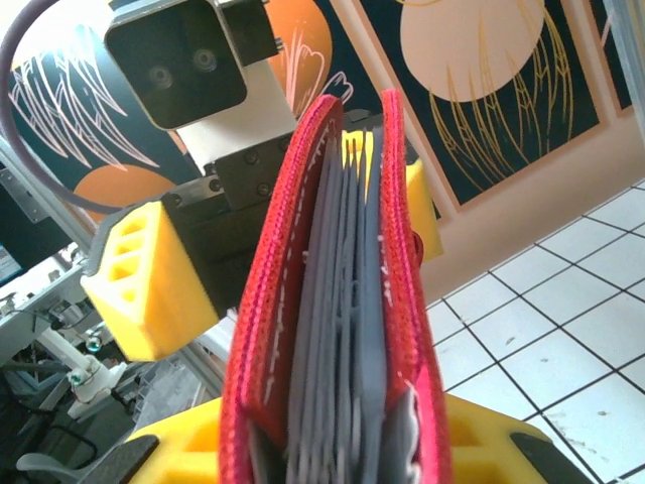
The segment joining the point at 518,361 and the card holder at pixel 333,303 has a length of 57.8 cm.
The distance between the camera and the point at 175,88 comes out to 15.4 cm.
How much farther the point at 518,361 is than the card holder at pixel 333,303 from the camera: 48.7 cm.
The distance from the camera to the point at 208,256 is 18.7 cm.
Looking through the camera, the point at 303,106 is about 70.1 cm away.
Of the two, the point at 568,334 and the point at 511,96, the farther is the point at 511,96.
